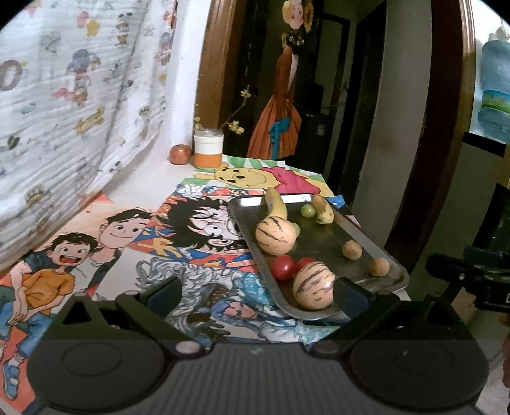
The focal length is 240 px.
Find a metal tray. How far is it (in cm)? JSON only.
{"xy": [323, 242], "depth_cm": 36.9}
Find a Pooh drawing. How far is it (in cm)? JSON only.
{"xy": [286, 180], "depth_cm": 64.4}
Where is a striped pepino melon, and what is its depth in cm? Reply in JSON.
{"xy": [275, 234], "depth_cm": 30.7}
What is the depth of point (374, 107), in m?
1.50
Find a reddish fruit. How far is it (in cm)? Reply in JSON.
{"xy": [282, 268], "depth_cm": 28.0}
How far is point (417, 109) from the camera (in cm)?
95.1
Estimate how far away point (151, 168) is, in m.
0.58
